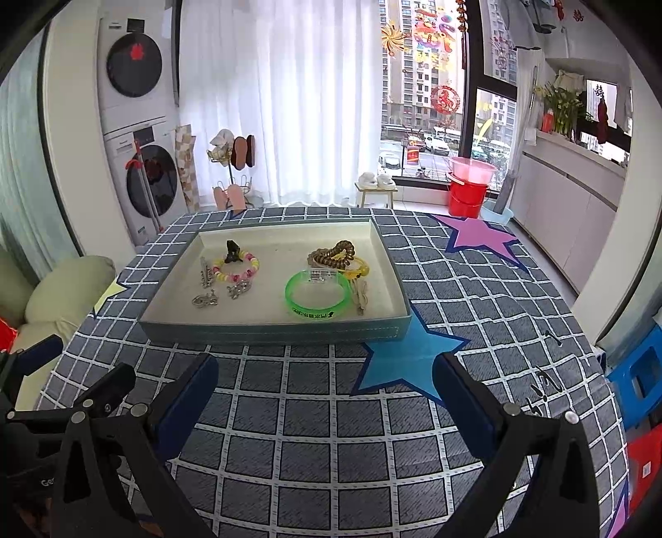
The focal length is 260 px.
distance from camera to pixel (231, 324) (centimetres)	22.3
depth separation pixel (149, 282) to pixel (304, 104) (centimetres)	111.7
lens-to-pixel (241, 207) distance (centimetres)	179.3
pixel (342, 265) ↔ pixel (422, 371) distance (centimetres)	15.9
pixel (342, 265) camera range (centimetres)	31.5
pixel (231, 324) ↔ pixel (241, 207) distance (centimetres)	176.5
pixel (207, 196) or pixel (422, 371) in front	pixel (422, 371)
